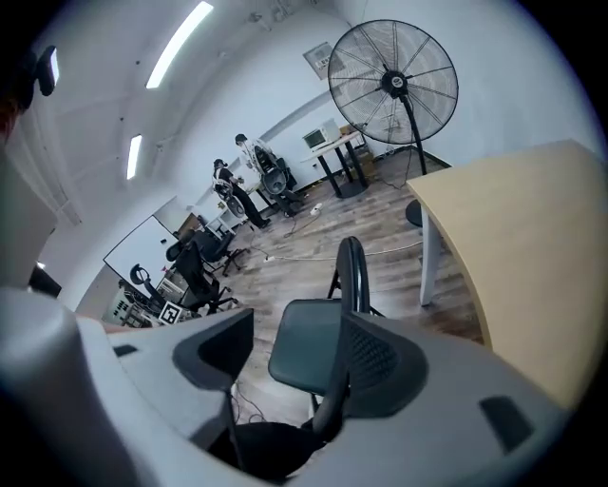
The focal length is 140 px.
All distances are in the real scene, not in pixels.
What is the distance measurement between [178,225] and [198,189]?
5.912 feet

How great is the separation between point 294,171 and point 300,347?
3196 millimetres

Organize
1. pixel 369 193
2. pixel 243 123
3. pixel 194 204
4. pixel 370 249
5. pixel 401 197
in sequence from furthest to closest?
pixel 194 204, pixel 243 123, pixel 369 193, pixel 401 197, pixel 370 249

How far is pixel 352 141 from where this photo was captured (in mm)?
2173

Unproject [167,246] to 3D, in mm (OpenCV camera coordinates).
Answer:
(-2295, 68, 2087)

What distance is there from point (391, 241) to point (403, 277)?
1.185ft

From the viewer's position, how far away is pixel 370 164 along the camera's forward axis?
212.9 centimetres

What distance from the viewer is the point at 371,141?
82.95 inches

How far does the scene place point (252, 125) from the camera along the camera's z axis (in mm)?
2317

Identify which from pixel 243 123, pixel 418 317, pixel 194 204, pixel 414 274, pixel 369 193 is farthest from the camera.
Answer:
pixel 194 204

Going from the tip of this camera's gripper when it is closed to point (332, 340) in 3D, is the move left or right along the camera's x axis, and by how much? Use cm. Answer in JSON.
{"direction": "right", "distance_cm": 15.1}

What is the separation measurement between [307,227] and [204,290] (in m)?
1.572

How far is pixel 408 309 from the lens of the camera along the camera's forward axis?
2.282 feet

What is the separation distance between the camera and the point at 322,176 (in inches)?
116.00

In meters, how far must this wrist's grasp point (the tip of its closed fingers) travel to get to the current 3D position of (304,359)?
0.562

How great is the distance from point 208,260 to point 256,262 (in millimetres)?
916

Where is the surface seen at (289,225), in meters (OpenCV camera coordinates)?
(-0.099, -0.293, 2.429)

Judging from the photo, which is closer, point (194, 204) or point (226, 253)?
point (226, 253)

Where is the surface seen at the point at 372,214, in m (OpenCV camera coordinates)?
(0.856, -0.315, 1.449)

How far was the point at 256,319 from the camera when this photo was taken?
1374 mm

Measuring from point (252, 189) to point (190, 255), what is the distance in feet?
6.697

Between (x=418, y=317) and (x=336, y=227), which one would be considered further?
(x=336, y=227)

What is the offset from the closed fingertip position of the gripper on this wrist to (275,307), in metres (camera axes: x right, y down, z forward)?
(-0.181, 0.587, 1.237)

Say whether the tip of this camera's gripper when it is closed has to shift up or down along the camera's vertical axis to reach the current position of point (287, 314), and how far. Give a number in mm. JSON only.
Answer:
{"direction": "down", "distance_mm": 319}

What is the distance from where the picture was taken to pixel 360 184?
201.4cm

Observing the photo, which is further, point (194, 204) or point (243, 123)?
point (194, 204)

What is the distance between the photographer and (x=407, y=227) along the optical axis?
1.073 meters
